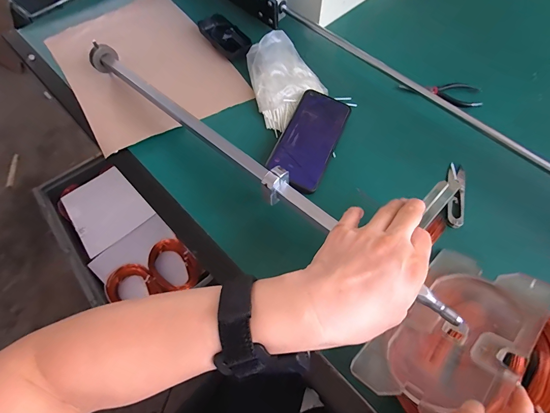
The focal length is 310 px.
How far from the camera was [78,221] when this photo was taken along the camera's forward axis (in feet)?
3.273

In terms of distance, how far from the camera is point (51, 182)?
3.403 feet

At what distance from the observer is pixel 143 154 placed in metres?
0.454

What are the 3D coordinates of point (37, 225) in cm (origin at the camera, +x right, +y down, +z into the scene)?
(-100.6, 8.1, 132.6)

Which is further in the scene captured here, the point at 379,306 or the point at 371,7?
the point at 371,7

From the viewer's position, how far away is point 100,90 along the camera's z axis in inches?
20.83

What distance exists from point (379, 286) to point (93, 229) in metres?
1.002

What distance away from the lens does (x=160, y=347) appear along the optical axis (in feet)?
0.660

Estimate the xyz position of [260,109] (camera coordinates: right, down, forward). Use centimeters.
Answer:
(-2.3, -15.1, 49.0)

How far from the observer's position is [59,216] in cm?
99.7

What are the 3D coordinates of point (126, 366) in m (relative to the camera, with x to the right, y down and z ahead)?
(-0.095, 0.102, 0.200)

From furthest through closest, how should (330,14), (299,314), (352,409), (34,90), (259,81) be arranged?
1. (34,90)
2. (330,14)
3. (259,81)
4. (352,409)
5. (299,314)

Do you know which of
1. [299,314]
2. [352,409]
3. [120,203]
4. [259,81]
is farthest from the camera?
[120,203]

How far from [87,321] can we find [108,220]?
86.1cm

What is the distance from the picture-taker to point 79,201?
1.033 meters

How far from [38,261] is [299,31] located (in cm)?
126.1

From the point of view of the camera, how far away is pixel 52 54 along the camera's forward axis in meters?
0.565

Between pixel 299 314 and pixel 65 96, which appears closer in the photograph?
pixel 299 314

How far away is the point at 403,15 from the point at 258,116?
390mm

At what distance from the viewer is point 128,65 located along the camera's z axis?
550 millimetres

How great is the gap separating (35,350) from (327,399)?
13.02 inches

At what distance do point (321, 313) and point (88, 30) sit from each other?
696 millimetres

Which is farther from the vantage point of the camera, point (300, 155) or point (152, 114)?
point (152, 114)
